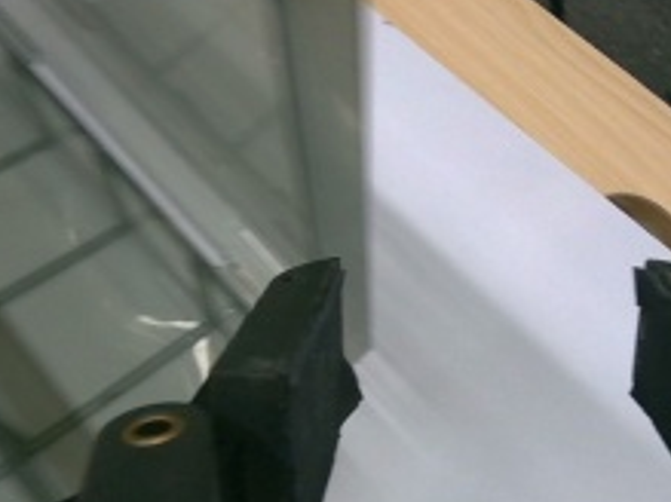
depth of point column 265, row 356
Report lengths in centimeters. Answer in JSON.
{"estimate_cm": 7.5}

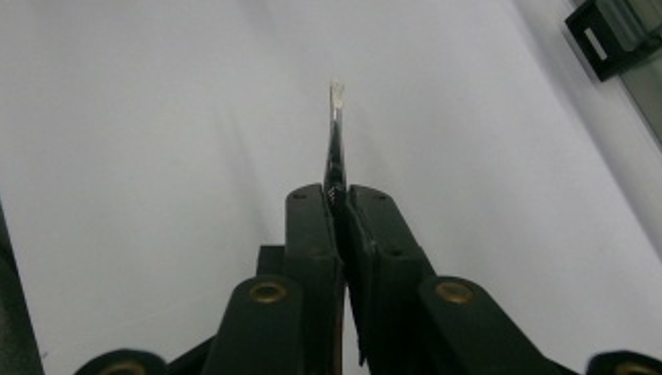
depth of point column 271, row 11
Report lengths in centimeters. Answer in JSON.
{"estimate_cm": 17.1}

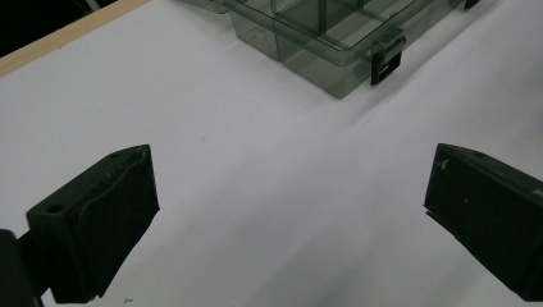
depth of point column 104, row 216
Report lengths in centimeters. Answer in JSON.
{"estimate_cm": 6.4}

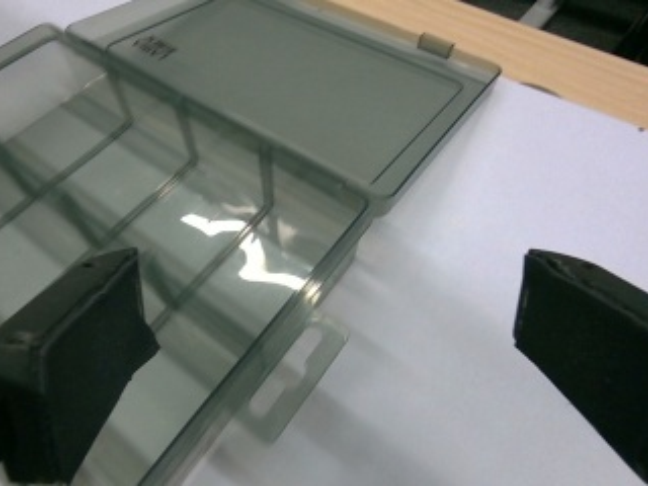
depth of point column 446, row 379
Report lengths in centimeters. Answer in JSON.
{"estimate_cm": 16.8}

